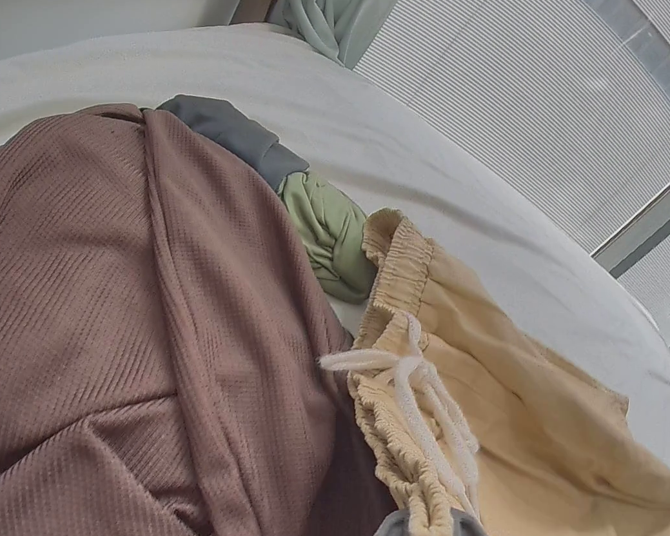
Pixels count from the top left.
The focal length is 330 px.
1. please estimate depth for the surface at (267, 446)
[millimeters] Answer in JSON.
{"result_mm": 148}
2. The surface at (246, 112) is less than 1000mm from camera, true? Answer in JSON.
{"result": true}
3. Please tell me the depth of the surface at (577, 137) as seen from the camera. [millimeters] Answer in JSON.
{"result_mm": 1033}
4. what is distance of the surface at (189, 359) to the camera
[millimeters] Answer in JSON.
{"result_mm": 145}
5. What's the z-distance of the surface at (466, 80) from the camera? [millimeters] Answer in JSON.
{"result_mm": 1071}
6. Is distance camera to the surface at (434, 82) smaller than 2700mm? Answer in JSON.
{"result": true}
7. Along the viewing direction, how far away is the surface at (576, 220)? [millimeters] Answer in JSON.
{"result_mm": 1190}
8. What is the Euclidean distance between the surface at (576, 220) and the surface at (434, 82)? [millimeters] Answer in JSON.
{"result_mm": 805}
